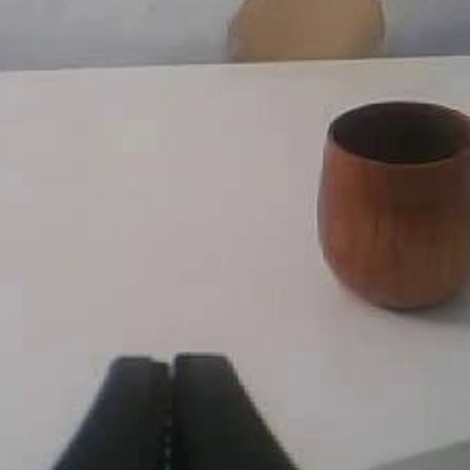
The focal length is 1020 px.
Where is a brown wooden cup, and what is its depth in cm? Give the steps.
Pixel: (404, 203)
Endpoints: (403, 102), (403, 311)
Apparent size = 311 - 102 = 209 px
Actual size ≈ 9.2 cm
Distance = focal length · actual size / apparent size = 1020 · 9.2 / 209 = 44.9 cm
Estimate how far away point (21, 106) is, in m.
0.665
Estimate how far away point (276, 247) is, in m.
0.500
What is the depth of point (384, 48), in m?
0.714
